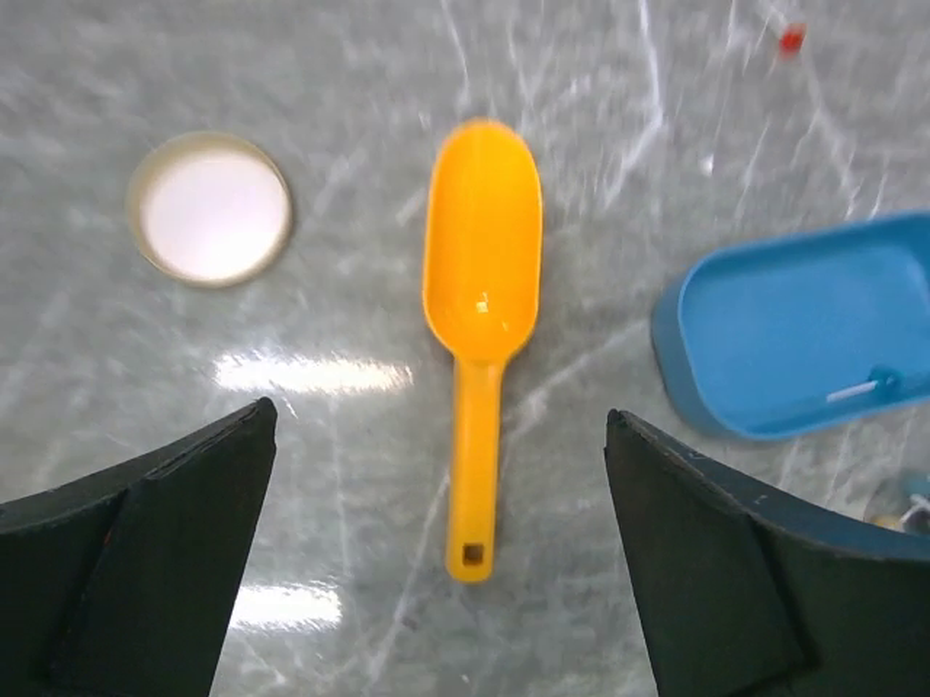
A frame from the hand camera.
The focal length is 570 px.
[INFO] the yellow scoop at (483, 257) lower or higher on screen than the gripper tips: higher
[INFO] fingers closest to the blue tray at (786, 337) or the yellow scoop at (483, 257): the yellow scoop
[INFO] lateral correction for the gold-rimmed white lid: left
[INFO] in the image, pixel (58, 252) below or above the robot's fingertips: above
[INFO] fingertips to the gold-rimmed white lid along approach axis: 186 millimetres
